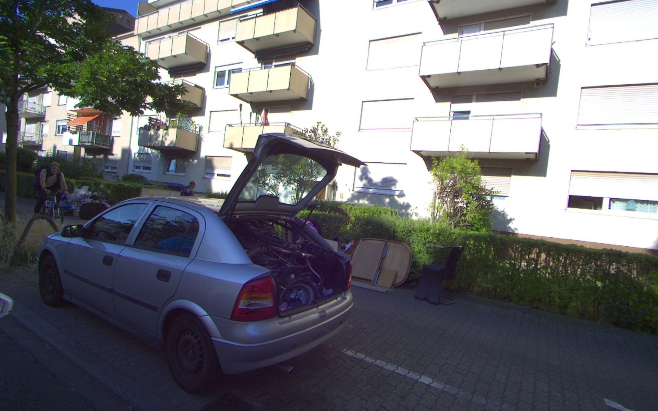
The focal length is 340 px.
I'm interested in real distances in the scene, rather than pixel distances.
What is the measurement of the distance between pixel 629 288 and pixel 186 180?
72.8 ft

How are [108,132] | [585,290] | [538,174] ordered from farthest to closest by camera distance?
[108,132], [538,174], [585,290]

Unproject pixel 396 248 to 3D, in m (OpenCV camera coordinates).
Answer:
(1.32, 0.65, 6.77)

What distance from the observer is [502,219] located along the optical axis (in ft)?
40.7

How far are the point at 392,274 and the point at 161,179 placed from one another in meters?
21.7

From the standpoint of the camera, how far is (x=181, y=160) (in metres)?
23.1

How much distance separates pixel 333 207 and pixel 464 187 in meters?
3.67

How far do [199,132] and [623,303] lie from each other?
2173 centimetres

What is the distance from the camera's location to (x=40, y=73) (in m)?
5.60

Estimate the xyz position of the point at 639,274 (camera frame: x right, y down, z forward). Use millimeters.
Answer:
(4429, 829, 4849)

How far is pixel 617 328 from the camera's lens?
16.4 feet

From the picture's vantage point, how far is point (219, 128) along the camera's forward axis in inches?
818

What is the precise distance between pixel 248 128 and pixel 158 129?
7.70 meters

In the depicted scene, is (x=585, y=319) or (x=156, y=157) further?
(x=156, y=157)

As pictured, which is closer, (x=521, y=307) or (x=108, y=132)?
(x=521, y=307)

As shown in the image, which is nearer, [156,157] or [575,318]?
[575,318]

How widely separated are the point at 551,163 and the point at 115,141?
29.3 meters

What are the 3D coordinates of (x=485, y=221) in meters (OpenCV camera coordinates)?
(4.87, 0.19, 10.59)

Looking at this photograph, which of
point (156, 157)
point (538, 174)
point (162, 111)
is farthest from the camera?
point (156, 157)

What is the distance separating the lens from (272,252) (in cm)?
388

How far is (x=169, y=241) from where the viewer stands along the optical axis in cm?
323

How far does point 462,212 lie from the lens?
10.6 metres

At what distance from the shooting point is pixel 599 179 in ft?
36.4
